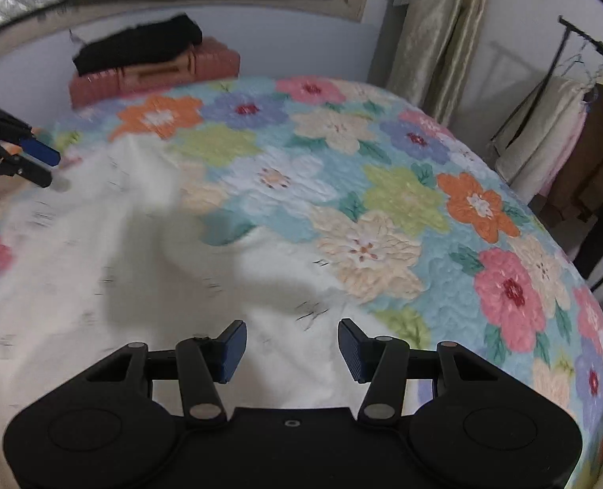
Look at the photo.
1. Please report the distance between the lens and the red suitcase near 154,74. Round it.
Roughly 21 inches.
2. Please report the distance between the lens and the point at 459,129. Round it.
Roughly 44 inches.
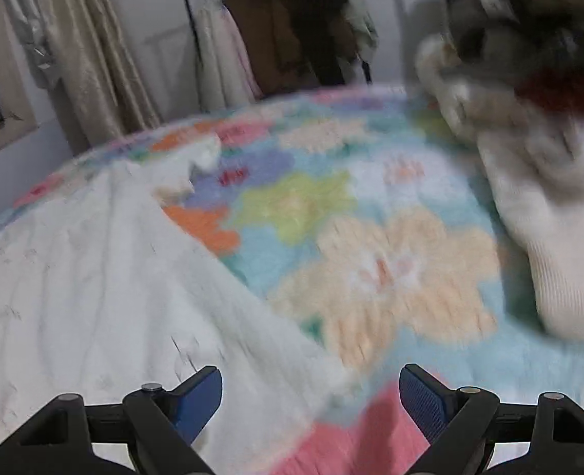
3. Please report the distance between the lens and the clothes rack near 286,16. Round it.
Roughly 40 inches.
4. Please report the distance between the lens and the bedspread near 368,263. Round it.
Roughly 10 inches.
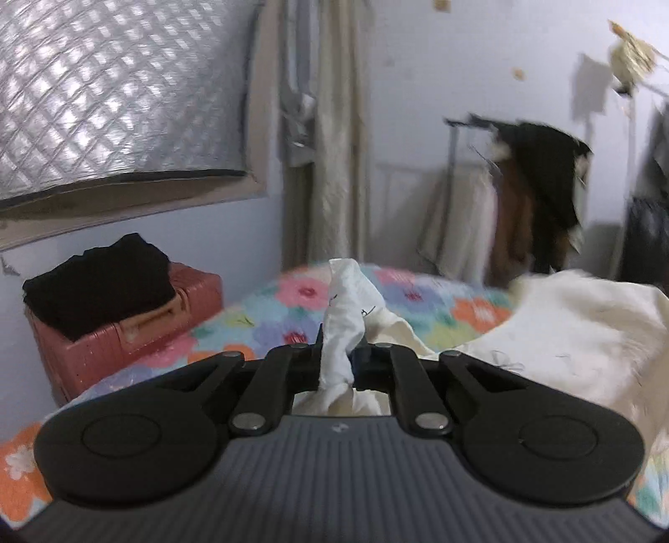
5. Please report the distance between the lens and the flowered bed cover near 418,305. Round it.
Roughly 29 inches.
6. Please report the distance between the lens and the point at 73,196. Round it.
Roughly 21 inches.
